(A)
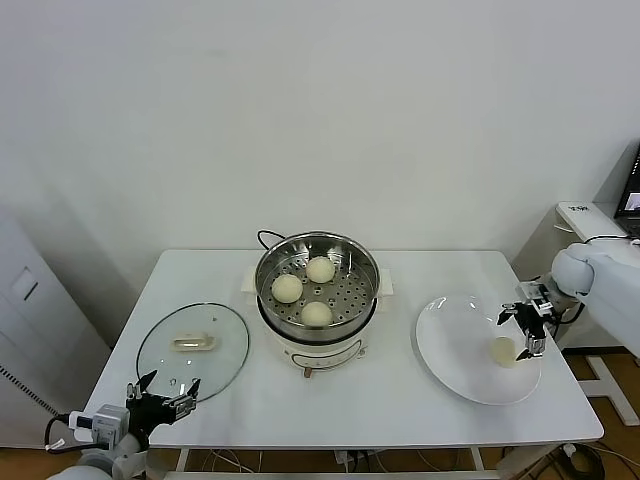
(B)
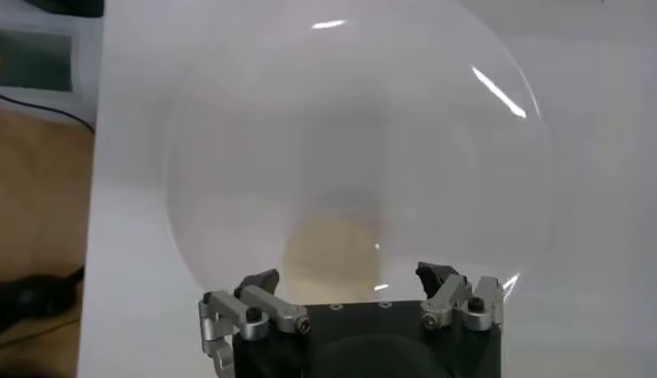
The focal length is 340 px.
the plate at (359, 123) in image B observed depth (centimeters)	29.2
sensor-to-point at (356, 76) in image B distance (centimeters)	28.9
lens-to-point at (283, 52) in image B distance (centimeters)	28.0
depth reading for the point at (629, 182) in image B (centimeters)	31.9
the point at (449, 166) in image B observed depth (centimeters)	29.7
